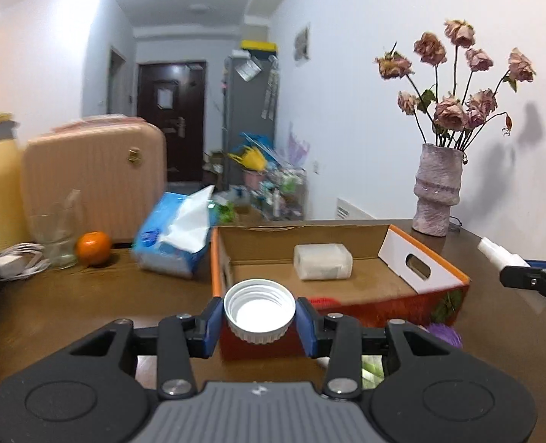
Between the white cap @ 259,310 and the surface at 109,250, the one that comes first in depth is the white cap @ 259,310.
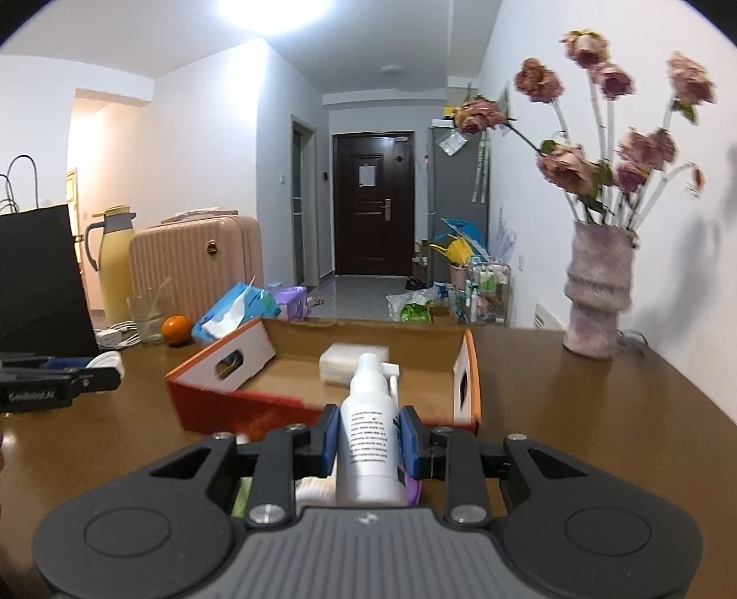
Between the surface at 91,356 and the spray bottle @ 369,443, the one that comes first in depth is the spray bottle @ 369,443.
